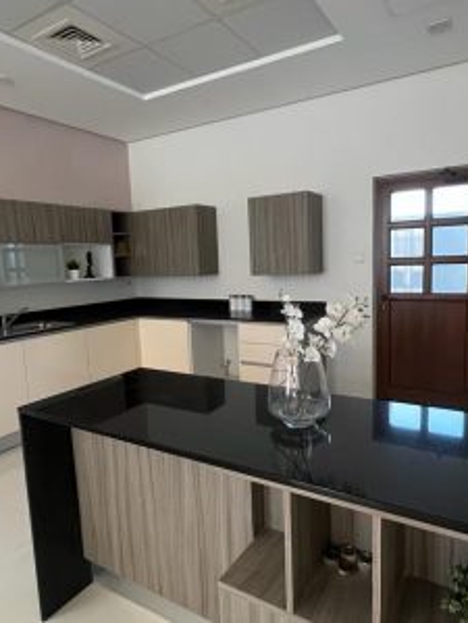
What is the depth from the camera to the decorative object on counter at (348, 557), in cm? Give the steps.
Edges: (347, 543), (347, 574)
True size across the view ~ 9.1 cm
Apparent size = 574 - 543 = 31 px
Focal length ~ 420 px
Depth = focal length * true size / apparent size = 420 * 9.1 / 31 = 123.3 cm
